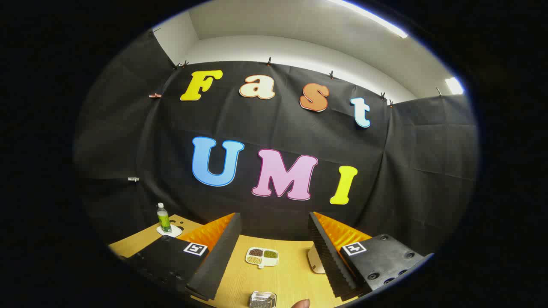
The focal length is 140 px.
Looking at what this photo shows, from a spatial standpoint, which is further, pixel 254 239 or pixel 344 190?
pixel 344 190

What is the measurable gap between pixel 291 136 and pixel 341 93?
523mm

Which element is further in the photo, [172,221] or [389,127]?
[389,127]

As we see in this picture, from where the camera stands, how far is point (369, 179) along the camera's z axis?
807 mm

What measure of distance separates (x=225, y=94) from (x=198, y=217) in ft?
3.083

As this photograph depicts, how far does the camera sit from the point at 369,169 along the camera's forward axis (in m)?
0.806

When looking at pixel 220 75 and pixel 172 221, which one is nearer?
pixel 172 221

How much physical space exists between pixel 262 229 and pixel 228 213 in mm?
234

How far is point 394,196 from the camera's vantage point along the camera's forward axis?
27.81 inches

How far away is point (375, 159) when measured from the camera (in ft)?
2.648

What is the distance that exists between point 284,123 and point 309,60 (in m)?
0.720

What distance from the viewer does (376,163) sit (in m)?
0.808

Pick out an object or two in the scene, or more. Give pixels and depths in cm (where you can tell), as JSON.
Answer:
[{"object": "small white divided dish", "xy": [261, 256], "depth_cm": 52.5}, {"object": "wooden table", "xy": [291, 278]}, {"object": "green-labelled bottle", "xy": [163, 218]}, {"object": "shiny metal wire cutlery holder", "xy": [262, 299]}]

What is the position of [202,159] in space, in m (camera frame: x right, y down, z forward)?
(-0.439, -0.003, 0.744)

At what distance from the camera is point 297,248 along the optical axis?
644mm

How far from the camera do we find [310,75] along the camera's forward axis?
789mm

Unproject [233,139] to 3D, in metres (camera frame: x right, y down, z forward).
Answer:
(-0.244, -0.132, 0.754)

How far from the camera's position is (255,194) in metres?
0.766
